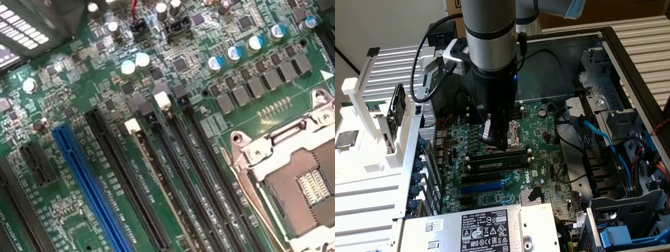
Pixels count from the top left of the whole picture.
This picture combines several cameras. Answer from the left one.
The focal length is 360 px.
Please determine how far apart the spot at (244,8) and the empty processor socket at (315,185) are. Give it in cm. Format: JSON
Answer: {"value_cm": 11.5}
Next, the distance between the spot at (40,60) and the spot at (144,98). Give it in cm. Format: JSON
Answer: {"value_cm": 6.5}
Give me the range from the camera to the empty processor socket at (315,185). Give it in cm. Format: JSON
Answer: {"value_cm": 21.3}
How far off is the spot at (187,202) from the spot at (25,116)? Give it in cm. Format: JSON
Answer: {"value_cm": 10.8}
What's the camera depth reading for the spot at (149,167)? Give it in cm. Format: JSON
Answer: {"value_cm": 21.3}
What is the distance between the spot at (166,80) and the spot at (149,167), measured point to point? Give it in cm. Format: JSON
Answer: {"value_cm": 5.2}
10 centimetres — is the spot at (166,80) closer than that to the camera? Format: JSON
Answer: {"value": false}
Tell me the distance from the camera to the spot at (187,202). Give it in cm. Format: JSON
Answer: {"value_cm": 21.2}
